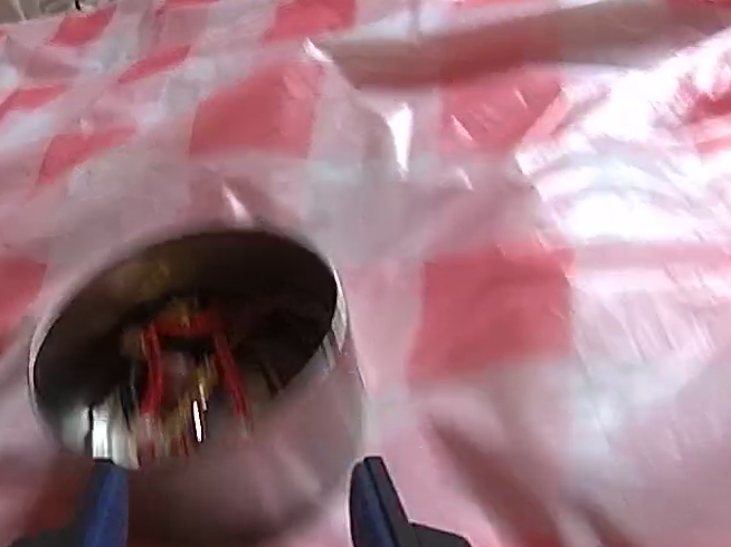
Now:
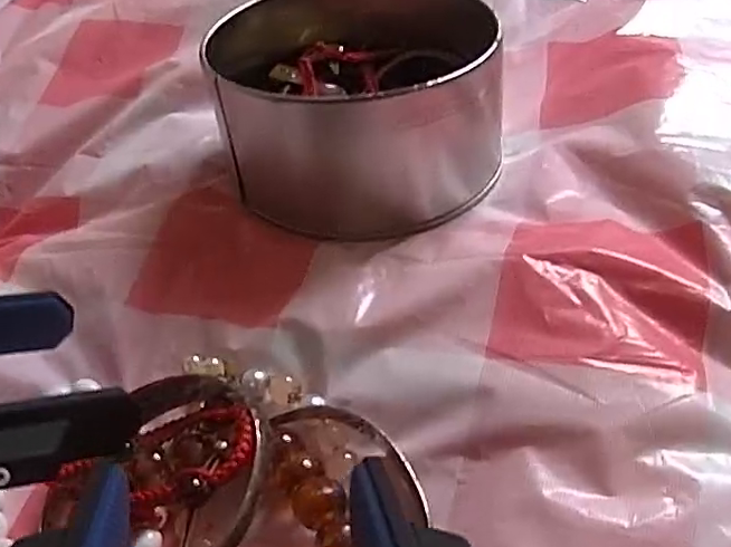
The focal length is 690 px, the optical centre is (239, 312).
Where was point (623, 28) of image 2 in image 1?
[509, 230]
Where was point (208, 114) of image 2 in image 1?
hidden
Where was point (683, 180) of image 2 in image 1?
[551, 480]
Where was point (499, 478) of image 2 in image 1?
out of view
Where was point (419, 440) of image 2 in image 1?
out of view
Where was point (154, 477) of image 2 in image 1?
out of view
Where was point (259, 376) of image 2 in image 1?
out of view
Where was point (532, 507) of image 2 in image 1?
out of view
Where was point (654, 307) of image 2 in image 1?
out of view
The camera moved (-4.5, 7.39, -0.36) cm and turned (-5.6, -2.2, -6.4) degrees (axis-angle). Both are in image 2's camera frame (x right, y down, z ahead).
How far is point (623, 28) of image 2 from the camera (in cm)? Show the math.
Match in image 1: (509, 230)
Lens distortion: too large to triangulate
Depth by eye ~ 22.5 cm
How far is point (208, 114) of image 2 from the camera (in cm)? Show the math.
Match in image 1: hidden, so can't triangulate
Depth by eye ~ 27.4 cm
